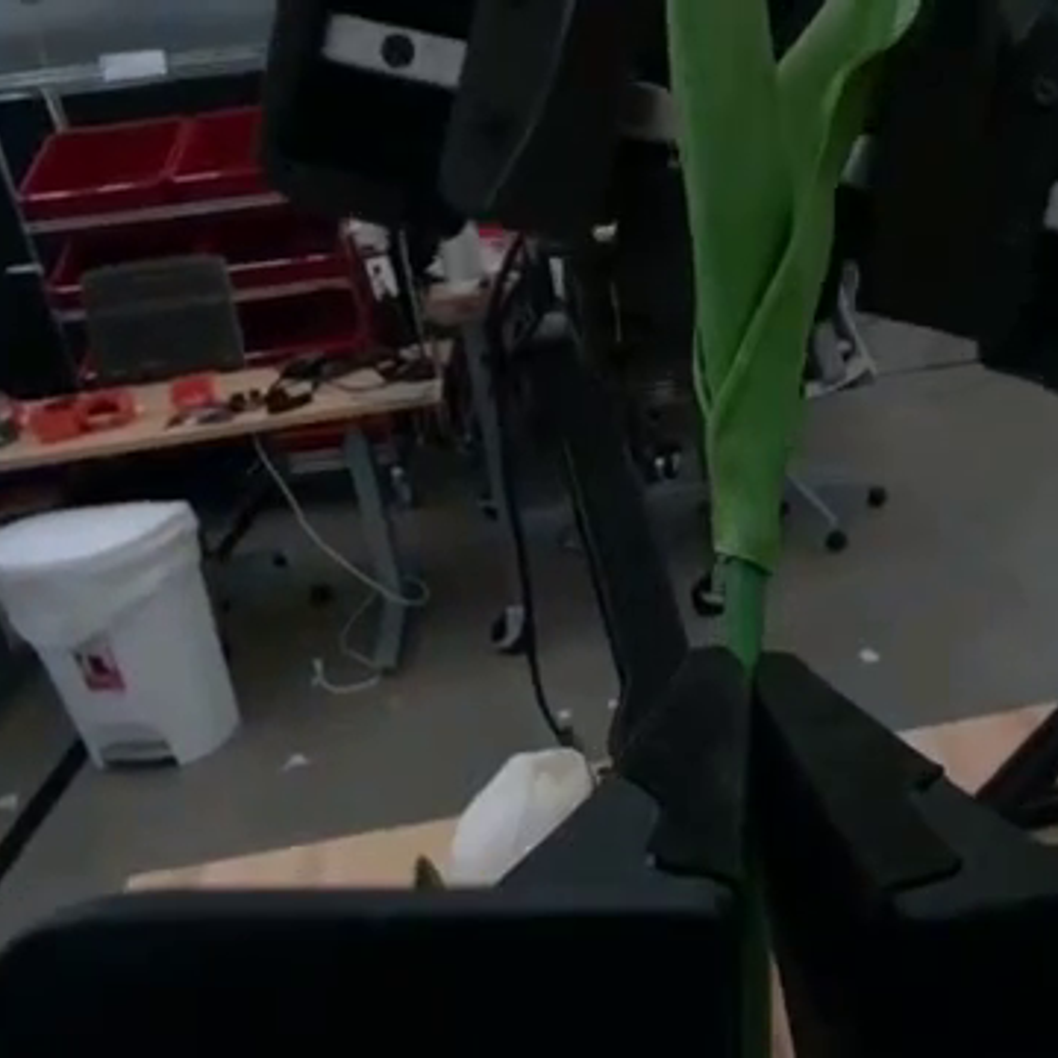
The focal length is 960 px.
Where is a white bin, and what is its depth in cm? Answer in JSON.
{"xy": [95, 568], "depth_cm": 209.0}
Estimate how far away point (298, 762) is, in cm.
230.9
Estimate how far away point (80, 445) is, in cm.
231.3
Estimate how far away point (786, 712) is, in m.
0.089
